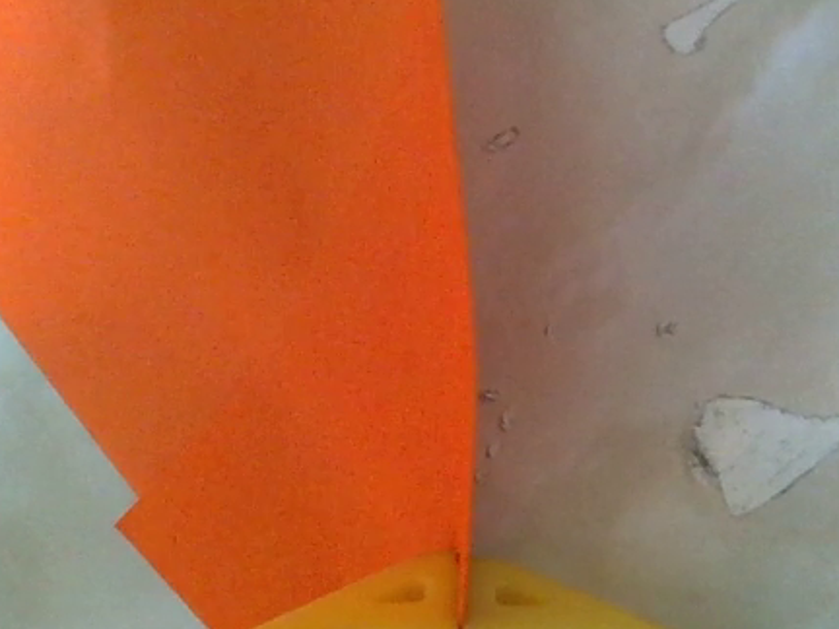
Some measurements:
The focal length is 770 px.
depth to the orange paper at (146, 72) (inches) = 4
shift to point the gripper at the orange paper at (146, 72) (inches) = 2 left, 2 up
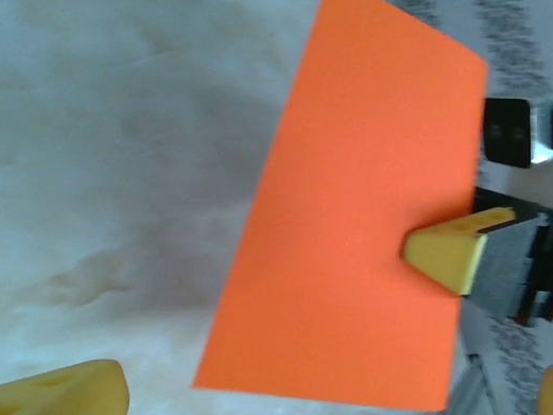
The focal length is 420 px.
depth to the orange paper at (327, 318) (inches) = 8
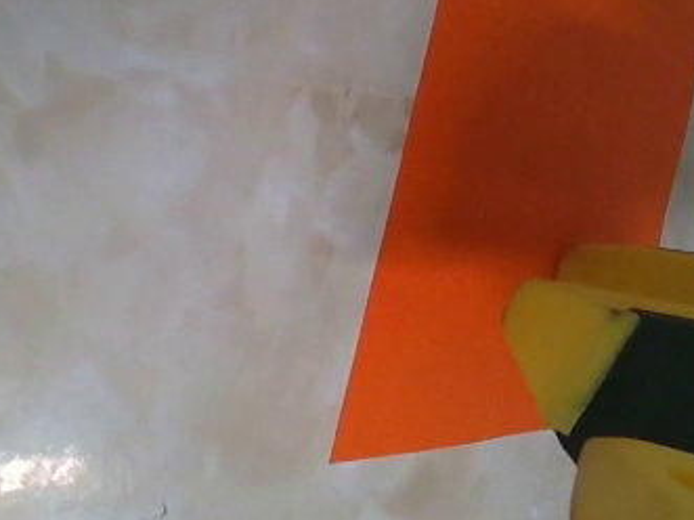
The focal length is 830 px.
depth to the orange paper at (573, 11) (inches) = 11
